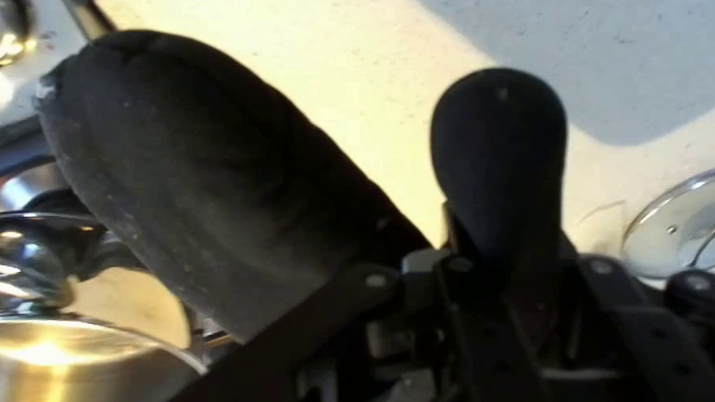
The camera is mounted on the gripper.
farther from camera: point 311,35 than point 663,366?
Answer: yes
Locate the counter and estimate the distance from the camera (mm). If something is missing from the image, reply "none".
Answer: 385,66, 392 millimetres
